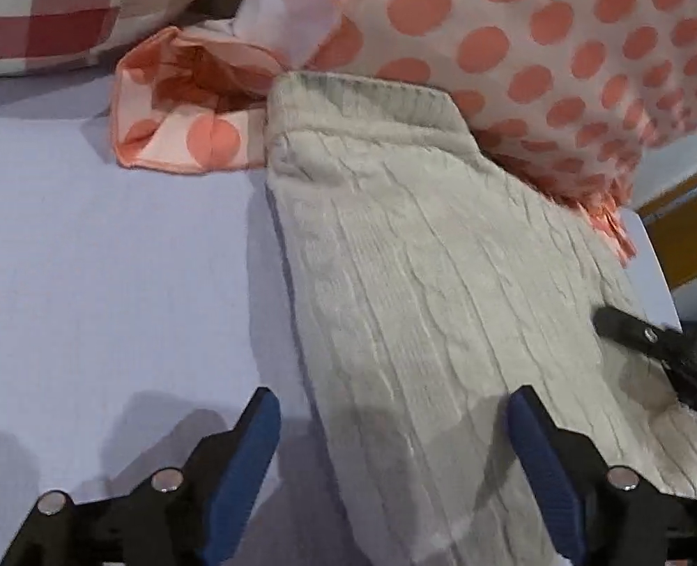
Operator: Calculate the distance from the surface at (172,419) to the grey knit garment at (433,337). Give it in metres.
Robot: 0.095
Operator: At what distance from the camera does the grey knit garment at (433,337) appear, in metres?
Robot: 0.143
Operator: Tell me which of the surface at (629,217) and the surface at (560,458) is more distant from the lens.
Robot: surface at (629,217)
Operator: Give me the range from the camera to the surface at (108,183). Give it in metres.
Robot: 0.150
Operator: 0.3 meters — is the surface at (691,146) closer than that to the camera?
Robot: no
